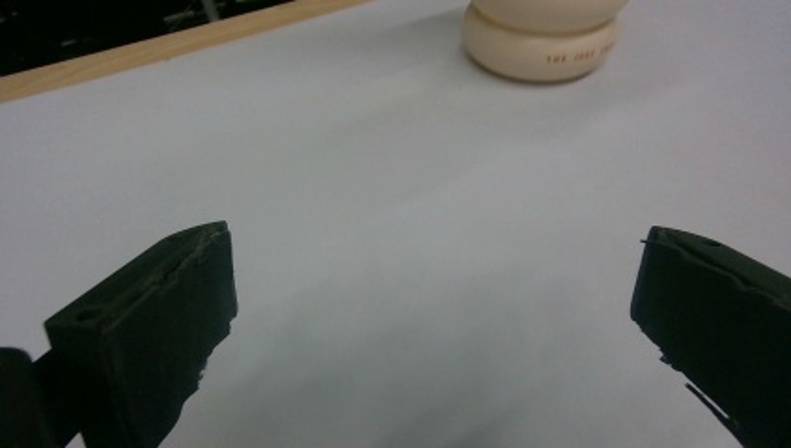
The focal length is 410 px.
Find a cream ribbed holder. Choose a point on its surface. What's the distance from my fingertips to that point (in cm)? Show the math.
Where the fingertips would meet: at (429, 251), depth ≈ 11.4 cm
Cream ribbed holder: at (543, 38), depth ≈ 24.2 cm
Forward = object depth − fingertip depth = 24.2 − 11.4 = 12.8 cm
Right of the fingertips ≈ 7.9 cm
Down from the fingertips ≈ -11.9 cm
Straight-line distance = √(forward² + right² + down²) = √(12.8² + 7.9² + (-11.9)²) = 19.2 cm
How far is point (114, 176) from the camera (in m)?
0.225
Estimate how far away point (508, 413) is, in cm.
13.9
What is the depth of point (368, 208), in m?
0.202
